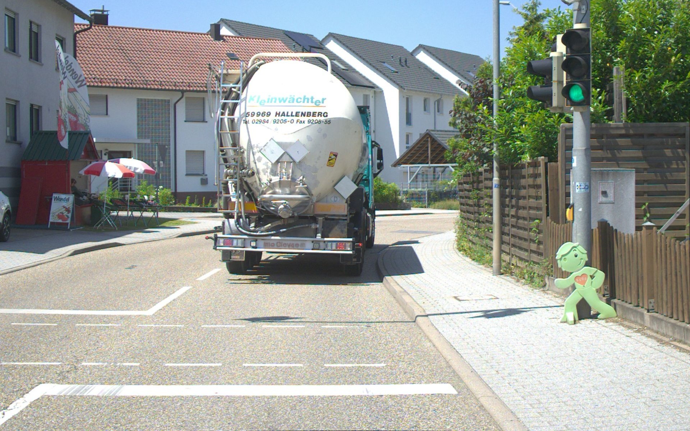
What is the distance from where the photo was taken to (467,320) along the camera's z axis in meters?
14.1

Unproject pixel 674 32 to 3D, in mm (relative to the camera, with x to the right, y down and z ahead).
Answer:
(4442, -2382, 16513)

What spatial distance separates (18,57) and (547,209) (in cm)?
2438

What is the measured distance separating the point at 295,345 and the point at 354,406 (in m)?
3.57

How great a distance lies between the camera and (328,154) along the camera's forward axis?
20134 millimetres

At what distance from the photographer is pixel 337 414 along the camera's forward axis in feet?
28.1

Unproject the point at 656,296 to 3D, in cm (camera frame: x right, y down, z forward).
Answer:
(298, 80, 1170)

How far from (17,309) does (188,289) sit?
159 inches

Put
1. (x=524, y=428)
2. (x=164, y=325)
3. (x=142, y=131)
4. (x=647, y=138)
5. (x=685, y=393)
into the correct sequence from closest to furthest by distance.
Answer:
(x=524, y=428) < (x=685, y=393) < (x=164, y=325) < (x=647, y=138) < (x=142, y=131)

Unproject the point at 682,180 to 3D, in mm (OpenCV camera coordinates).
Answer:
(4671, -416, 16941)

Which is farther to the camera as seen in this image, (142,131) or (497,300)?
(142,131)

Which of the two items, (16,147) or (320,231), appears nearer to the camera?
(320,231)

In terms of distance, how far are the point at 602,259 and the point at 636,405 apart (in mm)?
5523

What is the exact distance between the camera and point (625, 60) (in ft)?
58.7

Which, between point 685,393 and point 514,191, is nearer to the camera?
point 685,393

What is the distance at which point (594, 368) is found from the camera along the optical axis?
1008 centimetres

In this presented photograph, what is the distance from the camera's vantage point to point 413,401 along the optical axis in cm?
913

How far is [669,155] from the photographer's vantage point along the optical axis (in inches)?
667

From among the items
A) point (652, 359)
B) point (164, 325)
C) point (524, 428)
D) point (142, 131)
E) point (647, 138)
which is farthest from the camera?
point (142, 131)

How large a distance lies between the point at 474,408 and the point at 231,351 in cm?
368

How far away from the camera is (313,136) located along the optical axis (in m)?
20.0

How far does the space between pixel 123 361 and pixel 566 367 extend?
395 centimetres

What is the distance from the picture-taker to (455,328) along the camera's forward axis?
13.5 m
